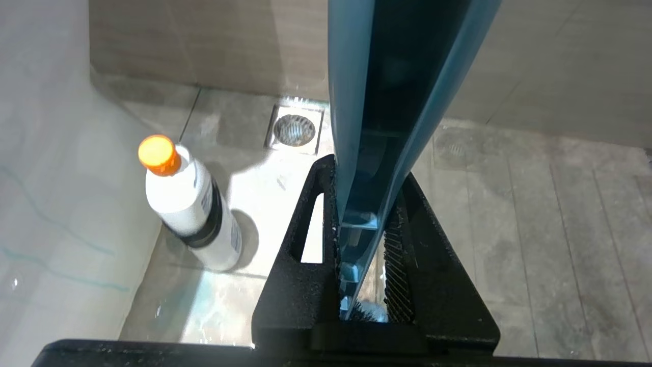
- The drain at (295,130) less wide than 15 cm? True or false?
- True
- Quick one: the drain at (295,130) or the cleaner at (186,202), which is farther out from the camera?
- The drain is the more distant one.
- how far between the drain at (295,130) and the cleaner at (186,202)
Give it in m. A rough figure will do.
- 0.35 m or so.
